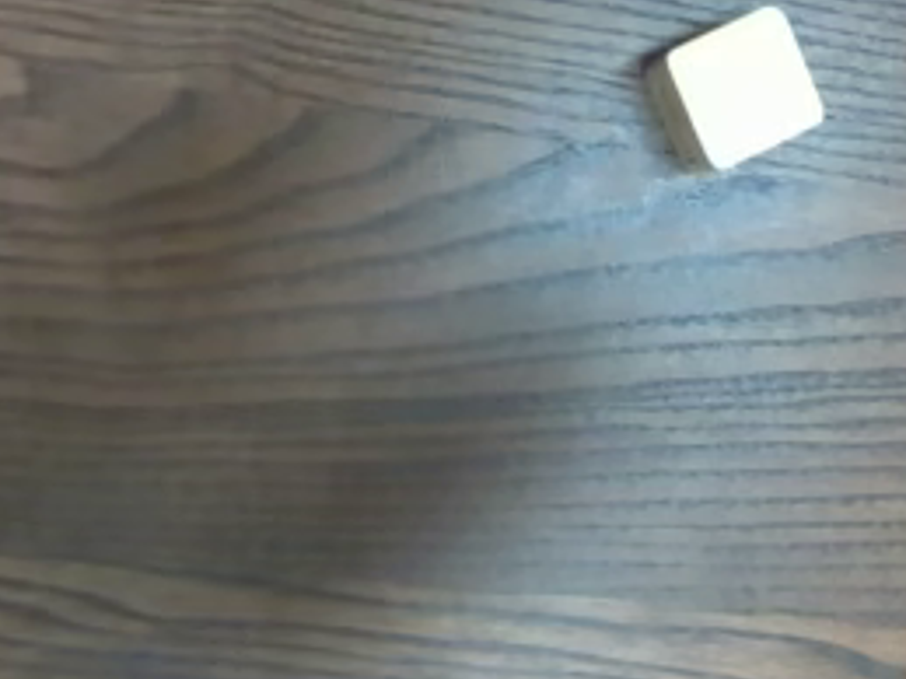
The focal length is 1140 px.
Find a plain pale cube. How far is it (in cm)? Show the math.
Position in the image: (729, 82)
Endpoints: (667, 123), (804, 61)
Size in the image = sqrt((804 - 667)^2 + (123 - 61)^2) = 150 px
Physical size: about 3.5 cm
Distance = focal length * physical size / size in the image = 1140 * 3.5 / 150 = 26.6 cm
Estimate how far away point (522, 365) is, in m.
0.297
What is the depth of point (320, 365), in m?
0.290
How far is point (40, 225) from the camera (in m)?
0.276
